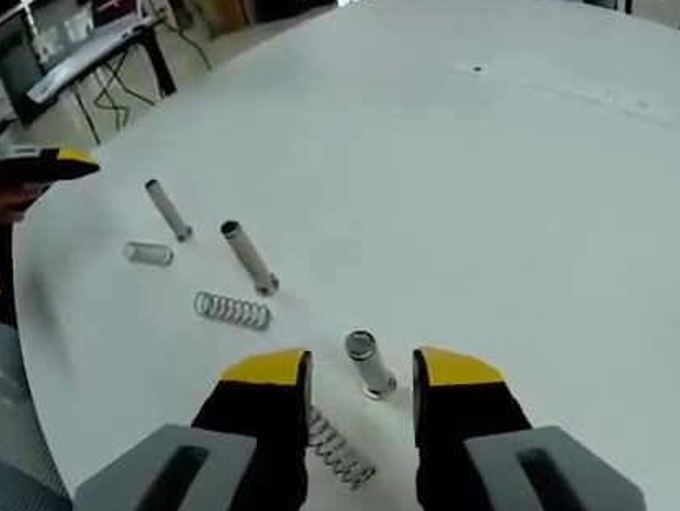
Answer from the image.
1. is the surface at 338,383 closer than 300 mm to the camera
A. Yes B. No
A
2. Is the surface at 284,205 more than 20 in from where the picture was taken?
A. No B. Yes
A
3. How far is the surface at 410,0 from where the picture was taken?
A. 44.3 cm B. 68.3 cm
B
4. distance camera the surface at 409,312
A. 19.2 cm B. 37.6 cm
A
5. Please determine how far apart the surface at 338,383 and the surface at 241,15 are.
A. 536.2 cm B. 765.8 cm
A
